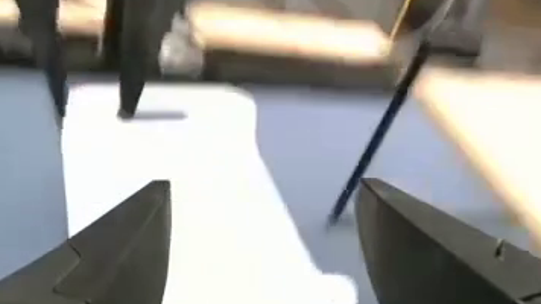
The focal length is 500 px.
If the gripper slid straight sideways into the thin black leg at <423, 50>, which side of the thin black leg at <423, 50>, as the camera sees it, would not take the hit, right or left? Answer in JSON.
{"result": "right"}
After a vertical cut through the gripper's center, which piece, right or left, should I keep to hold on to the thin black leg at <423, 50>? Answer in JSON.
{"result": "right"}
